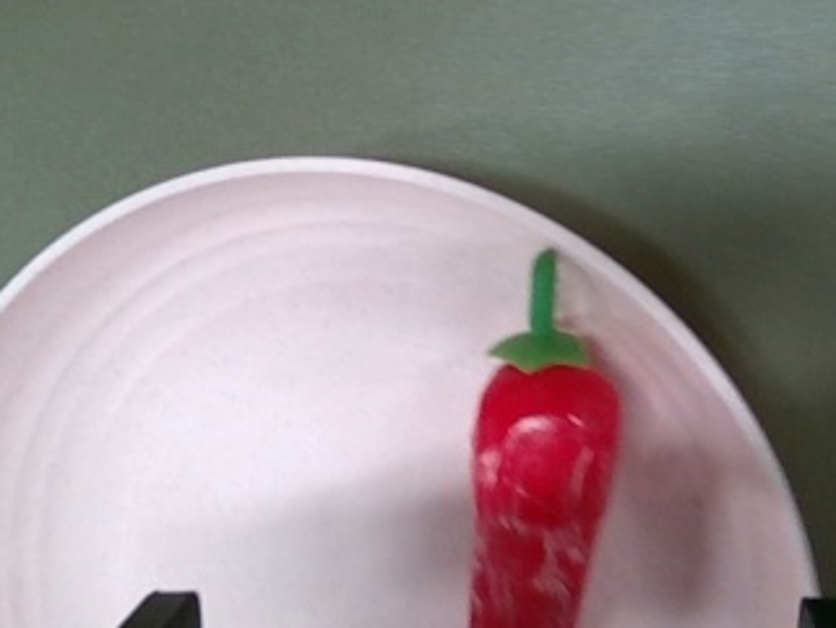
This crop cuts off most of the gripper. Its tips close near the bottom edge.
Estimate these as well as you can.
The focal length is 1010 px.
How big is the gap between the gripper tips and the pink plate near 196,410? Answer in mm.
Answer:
Roughly 96 mm.
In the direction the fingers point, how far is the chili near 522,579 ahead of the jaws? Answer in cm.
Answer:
Roughly 3 cm.
